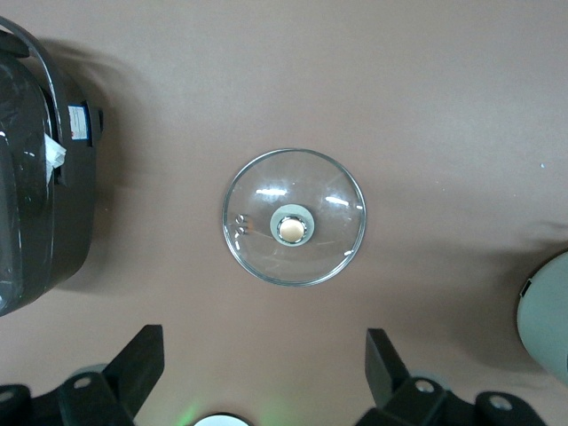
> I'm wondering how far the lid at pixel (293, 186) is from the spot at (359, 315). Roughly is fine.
10 inches
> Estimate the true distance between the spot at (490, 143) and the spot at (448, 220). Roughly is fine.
5 inches
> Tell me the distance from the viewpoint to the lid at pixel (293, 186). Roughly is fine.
23 inches
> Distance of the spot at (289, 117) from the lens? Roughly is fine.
22 inches
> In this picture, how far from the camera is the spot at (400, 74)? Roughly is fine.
21 inches
